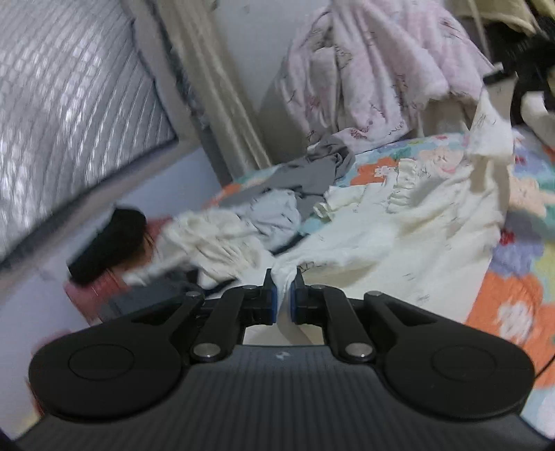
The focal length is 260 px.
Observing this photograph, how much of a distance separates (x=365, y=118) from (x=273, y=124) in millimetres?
771

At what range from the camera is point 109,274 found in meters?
0.582

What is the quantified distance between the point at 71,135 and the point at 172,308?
1.031m

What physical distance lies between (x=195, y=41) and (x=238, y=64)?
398 mm

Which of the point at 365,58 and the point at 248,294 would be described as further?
the point at 365,58

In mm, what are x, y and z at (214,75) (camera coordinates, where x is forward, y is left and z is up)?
(1117, 329, 684)

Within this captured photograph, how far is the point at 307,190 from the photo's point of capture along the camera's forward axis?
64.6 centimetres

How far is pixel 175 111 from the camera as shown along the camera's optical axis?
1180mm

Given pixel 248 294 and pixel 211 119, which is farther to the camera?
pixel 211 119

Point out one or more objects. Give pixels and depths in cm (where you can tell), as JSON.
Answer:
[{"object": "pink blanket", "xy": [375, 80], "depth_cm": 77.4}, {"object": "pale blue cloth", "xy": [274, 215], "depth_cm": 56.7}, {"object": "flowered quilt", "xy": [510, 298]}, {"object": "cream garment", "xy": [409, 239]}, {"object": "crumpled cream cloth", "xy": [215, 236], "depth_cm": 51.0}, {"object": "grey cloth", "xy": [312, 173], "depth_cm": 69.6}]

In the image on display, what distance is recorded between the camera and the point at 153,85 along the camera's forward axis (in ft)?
3.442

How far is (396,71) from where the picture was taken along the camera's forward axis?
0.722m

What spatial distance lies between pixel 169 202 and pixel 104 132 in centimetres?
44.7

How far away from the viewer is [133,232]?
0.664 meters

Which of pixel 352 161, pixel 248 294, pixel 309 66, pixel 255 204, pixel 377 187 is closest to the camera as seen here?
pixel 248 294

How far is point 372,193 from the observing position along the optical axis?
528mm

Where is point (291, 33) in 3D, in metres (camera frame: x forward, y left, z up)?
(1.175, -0.055, 0.998)

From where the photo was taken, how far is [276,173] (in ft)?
2.669
